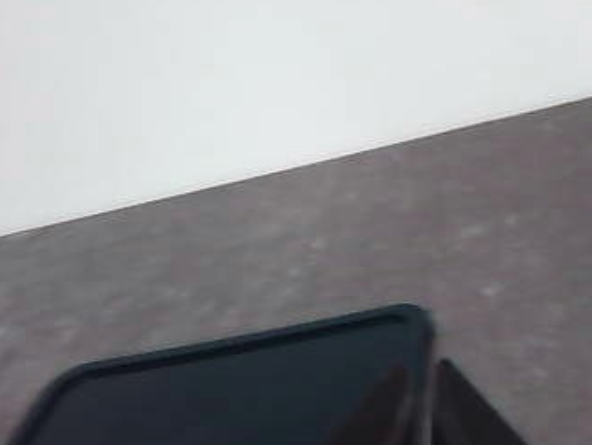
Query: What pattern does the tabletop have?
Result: Mottled with lighter flecks
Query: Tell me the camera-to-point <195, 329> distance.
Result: 59.0cm
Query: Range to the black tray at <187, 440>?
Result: 48.0cm
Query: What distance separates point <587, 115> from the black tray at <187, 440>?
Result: 41.9cm
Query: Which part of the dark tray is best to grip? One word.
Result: Rim
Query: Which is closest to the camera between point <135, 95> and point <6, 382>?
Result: point <6, 382>
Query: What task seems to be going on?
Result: Unclear, perhaps reaching for a tray
